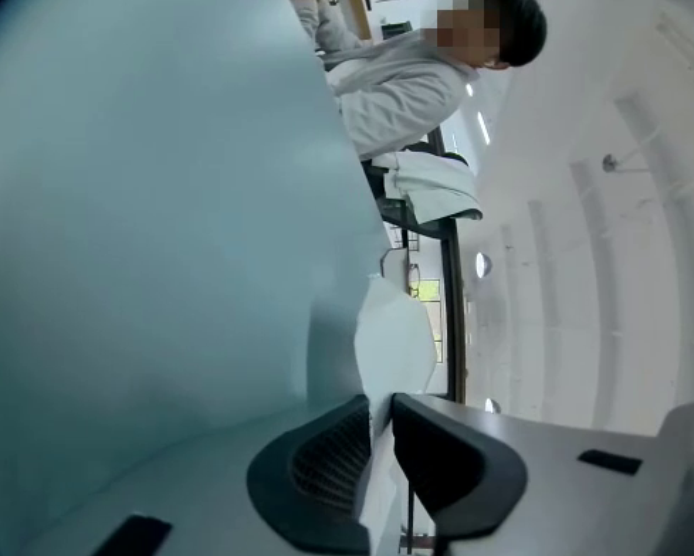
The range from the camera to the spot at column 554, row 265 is 301.5 cm.
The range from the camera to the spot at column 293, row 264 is 13.2 cm.
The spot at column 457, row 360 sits 76.9 cm from the camera.
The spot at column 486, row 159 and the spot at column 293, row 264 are 417.0 cm apart.
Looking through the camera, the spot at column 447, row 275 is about 84.9 cm away.
